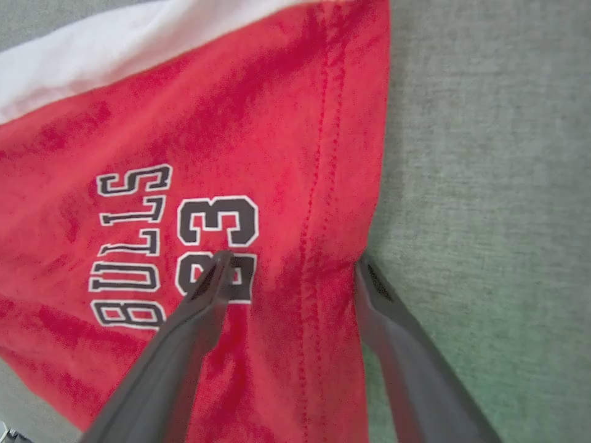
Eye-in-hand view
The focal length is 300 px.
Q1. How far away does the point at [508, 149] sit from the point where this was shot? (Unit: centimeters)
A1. Its depth is about 8 cm.

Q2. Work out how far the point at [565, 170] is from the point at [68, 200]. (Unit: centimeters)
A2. approx 18 cm

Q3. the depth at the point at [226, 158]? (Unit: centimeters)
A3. About 11 cm from the camera.

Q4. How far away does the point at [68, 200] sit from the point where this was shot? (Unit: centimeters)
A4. The camera is 14 cm from the point at [68, 200].

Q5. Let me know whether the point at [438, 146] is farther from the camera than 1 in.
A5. yes

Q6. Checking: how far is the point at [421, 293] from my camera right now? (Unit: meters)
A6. I'd say 0.09 m.

